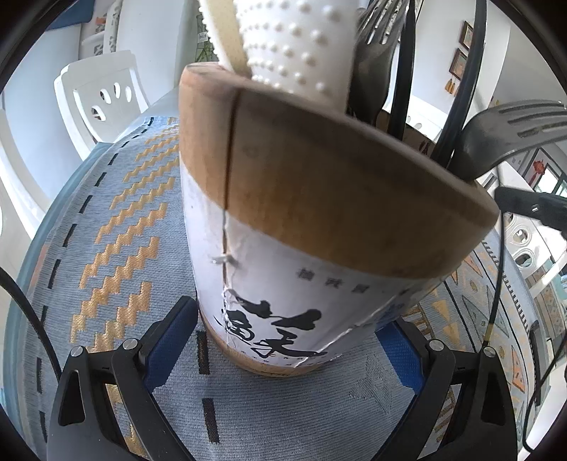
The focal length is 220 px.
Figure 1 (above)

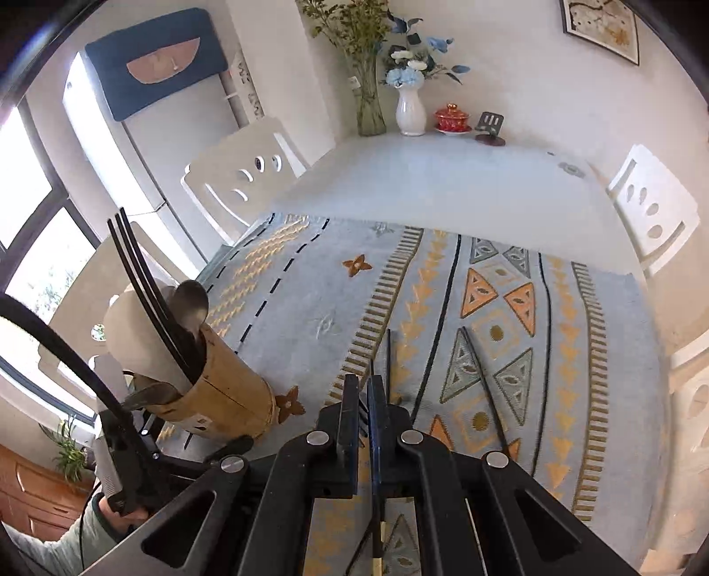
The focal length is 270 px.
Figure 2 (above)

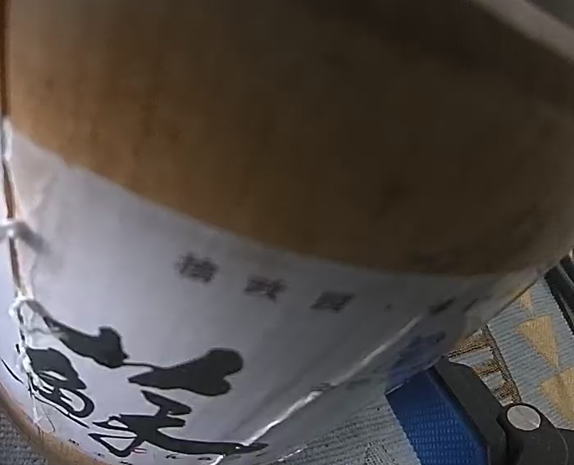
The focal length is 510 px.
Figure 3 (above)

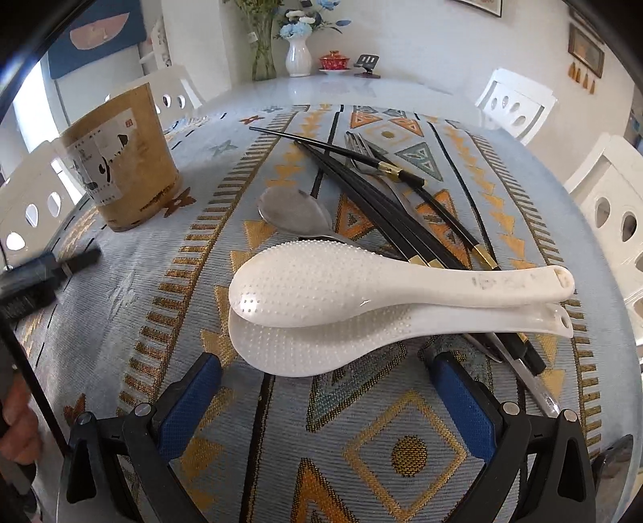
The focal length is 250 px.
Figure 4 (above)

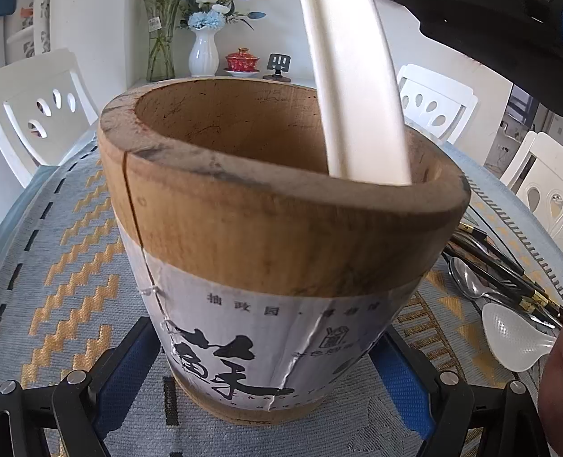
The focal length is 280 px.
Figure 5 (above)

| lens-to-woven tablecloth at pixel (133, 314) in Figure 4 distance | 0.122 m |
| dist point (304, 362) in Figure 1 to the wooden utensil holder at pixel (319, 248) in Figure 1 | 0.200 m |
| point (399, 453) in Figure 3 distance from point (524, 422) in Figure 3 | 0.076 m |
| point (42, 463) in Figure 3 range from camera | 0.109 m |
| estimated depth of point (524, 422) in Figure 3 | 0.089 m |
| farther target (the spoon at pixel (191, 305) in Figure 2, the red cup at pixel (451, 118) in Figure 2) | the red cup |
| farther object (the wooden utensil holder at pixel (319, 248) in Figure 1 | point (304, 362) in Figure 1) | point (304, 362) in Figure 1 |
